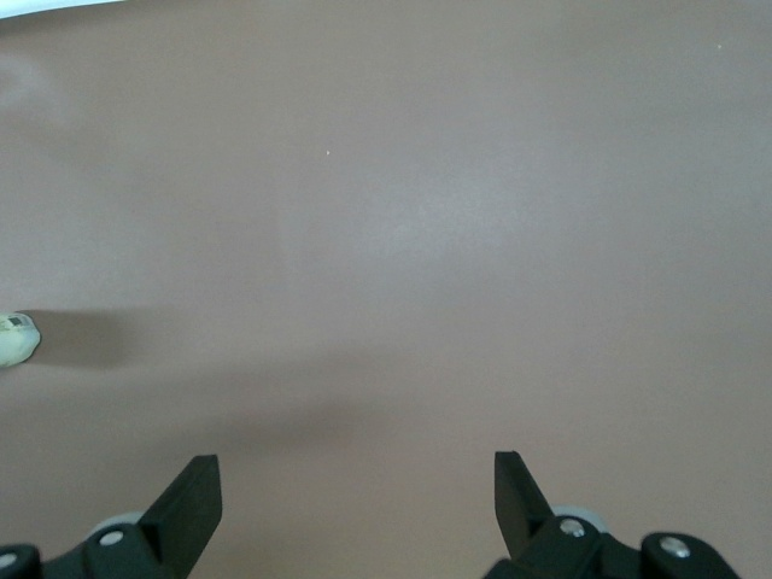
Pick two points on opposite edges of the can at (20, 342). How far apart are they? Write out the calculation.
Actual size: about 6.8 cm
Endpoints: (20, 313), (20, 363)
Size in the image = 363 - 313 = 50 px
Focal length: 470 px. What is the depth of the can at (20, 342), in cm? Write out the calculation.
Depth = focal length * actual size / size in the image = 470 * 6.8 / 50 = 63.9 cm
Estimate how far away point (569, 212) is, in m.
0.657
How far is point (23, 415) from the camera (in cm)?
64.6
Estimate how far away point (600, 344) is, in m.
0.666
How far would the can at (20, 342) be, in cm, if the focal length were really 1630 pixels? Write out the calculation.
Depth = focal length * actual size / size in the image = 1630 * 6.8 / 50 = 221.7 cm
